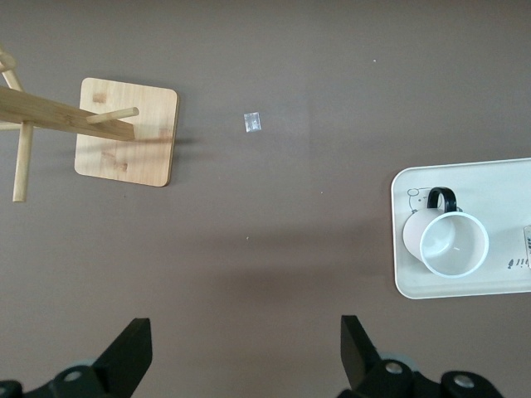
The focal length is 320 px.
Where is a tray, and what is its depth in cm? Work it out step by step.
Location: (493, 190)
Opposite edges: (459, 164), (467, 295)
Size in pixels = sqrt((467 - 459)**2 + (295 - 164)**2) = 131 px
Physical size ~ 22.0 cm
Distance = focal length * physical size / size in pixels = 320 * 22.0 / 131 = 53.7 cm
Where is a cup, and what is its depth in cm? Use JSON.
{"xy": [449, 240], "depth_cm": 53.0}
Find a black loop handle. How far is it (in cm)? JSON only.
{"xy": [450, 203], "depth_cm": 45.6}
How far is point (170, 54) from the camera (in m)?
0.523
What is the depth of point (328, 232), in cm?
53.8
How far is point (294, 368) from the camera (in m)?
0.563
